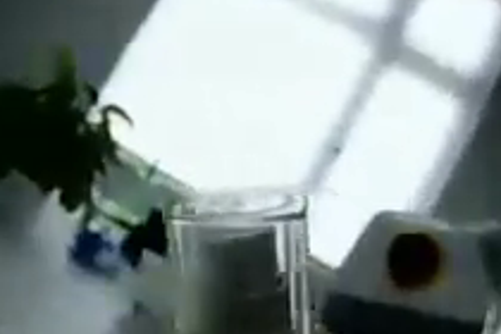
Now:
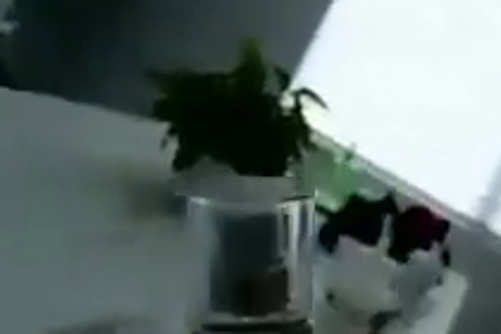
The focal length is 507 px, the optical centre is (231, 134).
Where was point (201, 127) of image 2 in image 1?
[12, 141]
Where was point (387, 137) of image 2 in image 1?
[196, 153]
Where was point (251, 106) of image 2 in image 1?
[60, 121]
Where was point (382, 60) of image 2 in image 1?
[194, 78]
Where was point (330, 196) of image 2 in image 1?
[132, 211]
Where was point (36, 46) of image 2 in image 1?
out of view
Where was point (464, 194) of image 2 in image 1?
hidden
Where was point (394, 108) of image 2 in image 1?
[204, 125]
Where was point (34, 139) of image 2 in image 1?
out of view
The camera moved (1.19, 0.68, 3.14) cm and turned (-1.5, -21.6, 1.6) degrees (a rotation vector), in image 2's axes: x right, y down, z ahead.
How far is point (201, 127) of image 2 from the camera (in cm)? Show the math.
In image 1: (12, 141)
Lens distortion: too large to triangulate
Depth by eye: about 104.0 cm
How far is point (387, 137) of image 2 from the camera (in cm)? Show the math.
In image 1: (196, 153)
Lens distortion: too large to triangulate
Depth by eye: about 239.3 cm
